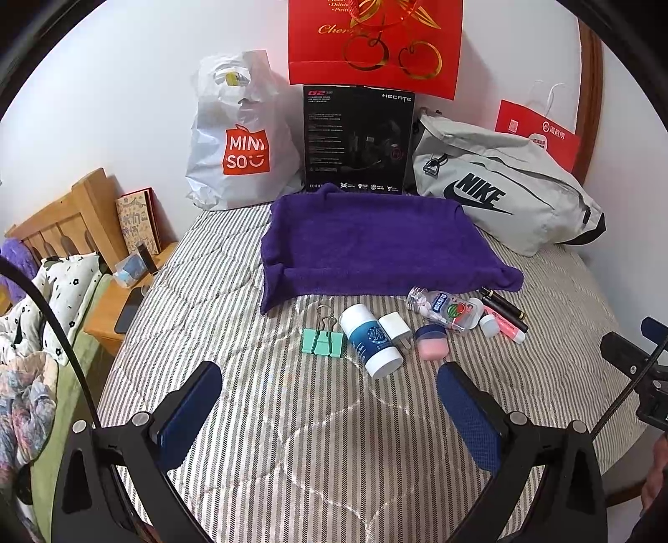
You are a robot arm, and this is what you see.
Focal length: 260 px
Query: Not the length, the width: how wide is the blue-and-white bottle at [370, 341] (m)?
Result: 0.036 m, roughly.
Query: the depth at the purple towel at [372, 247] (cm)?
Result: Estimated at 38.7 cm.
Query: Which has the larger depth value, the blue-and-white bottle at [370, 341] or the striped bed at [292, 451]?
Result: The blue-and-white bottle, it's more distant.
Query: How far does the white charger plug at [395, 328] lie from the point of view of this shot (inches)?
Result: 10.3 in or so.
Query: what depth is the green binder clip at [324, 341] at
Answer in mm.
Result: About 266 mm.
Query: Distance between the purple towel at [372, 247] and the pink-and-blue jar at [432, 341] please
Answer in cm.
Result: About 18.3 cm.
